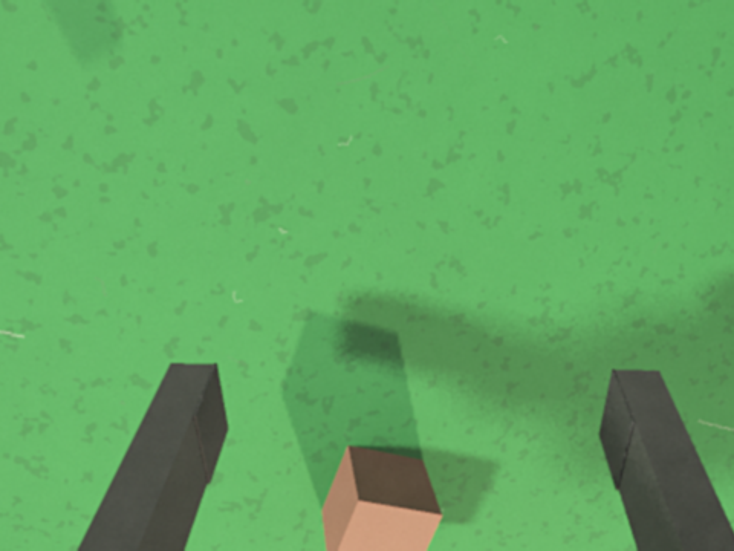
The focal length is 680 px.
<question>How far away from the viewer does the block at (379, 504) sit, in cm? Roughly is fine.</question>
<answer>roughly 18 centimetres</answer>
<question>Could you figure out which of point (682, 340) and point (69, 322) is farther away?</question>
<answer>point (682, 340)</answer>
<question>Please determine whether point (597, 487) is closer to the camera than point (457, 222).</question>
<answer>no</answer>
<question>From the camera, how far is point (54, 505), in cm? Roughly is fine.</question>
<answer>roughly 20 centimetres</answer>
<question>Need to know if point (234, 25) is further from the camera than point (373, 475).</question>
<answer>no</answer>
